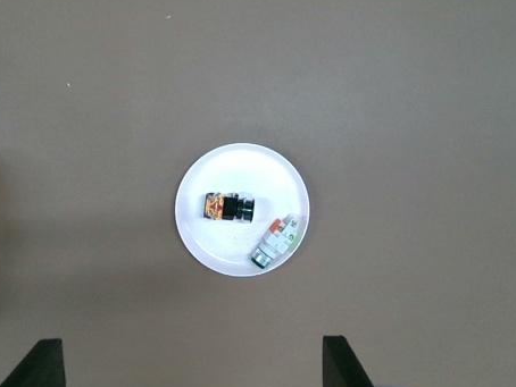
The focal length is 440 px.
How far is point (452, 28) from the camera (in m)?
0.60
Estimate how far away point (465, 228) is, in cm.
62.3
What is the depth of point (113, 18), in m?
0.60
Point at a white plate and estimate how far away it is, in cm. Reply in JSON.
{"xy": [246, 169], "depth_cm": 61.6}
